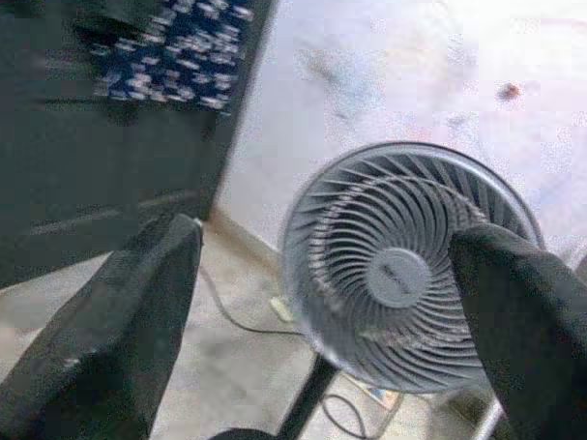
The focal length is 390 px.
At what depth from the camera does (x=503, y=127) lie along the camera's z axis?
0.969m

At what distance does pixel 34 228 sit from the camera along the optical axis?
3.101 ft

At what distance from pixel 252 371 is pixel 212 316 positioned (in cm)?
20.2

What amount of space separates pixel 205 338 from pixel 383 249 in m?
0.775

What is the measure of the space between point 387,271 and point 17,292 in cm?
96.8

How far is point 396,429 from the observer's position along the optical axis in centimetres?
99.6

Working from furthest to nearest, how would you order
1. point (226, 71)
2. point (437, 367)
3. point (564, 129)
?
point (226, 71), point (564, 129), point (437, 367)

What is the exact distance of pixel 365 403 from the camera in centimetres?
103.4

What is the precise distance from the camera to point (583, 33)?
845 millimetres

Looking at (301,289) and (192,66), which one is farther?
(192,66)

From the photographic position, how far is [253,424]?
89.4cm

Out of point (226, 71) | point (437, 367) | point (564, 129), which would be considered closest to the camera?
point (437, 367)

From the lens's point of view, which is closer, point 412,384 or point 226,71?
point 412,384

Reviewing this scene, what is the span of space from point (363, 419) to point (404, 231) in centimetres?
77.1

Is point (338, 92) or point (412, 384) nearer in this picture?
point (412, 384)

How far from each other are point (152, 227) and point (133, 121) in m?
1.058

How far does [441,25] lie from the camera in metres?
0.974

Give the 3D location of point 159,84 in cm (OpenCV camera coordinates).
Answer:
(-33.4, -33.6, 97.2)

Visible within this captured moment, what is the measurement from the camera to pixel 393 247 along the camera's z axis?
1.315ft

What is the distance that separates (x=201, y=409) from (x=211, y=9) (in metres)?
0.957

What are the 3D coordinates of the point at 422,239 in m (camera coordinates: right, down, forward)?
(0.127, 0.019, 0.391)

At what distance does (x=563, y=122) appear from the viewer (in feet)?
2.972

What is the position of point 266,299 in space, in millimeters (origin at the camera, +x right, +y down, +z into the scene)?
(-86, 251, 1251)
